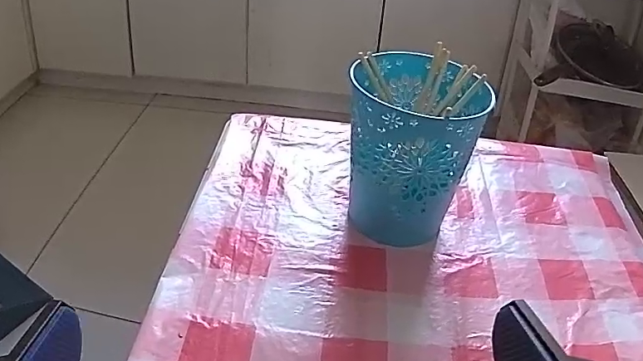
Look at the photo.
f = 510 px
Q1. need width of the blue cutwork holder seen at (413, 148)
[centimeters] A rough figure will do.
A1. 11 centimeters

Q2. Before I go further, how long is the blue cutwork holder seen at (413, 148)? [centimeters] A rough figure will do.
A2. 19 centimeters

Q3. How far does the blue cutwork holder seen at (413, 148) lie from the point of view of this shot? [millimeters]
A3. 419 millimeters

